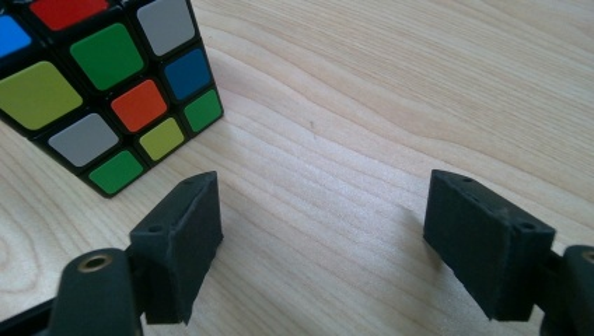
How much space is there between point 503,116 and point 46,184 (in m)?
0.187

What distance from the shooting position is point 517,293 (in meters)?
0.063

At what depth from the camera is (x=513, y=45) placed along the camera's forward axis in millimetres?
152

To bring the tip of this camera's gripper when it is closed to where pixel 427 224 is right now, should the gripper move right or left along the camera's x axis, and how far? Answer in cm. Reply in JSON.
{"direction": "right", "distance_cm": 3.5}

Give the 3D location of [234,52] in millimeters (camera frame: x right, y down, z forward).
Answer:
(-31, -57, 151)

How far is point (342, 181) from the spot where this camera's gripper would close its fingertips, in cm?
0.9

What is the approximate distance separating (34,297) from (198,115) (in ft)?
0.261

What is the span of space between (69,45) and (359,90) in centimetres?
10.5

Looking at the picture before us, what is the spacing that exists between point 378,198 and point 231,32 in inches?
4.48

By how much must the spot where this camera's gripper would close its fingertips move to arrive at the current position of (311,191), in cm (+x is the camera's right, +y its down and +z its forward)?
(-0.3, 0.2, 0.1)

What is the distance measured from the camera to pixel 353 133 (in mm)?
126

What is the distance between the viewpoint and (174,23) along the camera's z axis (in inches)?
3.70

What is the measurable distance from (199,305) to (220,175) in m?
0.046

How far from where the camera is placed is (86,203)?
4.39 inches

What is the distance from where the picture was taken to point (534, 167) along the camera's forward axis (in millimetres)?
118

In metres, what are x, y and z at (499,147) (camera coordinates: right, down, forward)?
(0.082, -0.008, 0.123)

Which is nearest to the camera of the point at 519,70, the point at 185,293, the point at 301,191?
the point at 185,293

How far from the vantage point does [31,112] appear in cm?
8.0

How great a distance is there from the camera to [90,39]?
81 mm

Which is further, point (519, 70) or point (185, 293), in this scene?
point (519, 70)

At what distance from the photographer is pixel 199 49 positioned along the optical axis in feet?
0.344

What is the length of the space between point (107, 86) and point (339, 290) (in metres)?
0.094

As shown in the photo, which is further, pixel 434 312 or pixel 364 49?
pixel 364 49

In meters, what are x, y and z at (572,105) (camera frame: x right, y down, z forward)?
(0.121, -0.027, 0.133)

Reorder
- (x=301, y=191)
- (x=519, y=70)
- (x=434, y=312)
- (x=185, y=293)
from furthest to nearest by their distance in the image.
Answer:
(x=519, y=70) → (x=301, y=191) → (x=434, y=312) → (x=185, y=293)

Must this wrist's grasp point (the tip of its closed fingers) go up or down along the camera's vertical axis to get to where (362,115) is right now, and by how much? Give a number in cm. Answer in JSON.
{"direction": "up", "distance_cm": 2.9}

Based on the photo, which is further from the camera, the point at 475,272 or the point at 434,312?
the point at 434,312
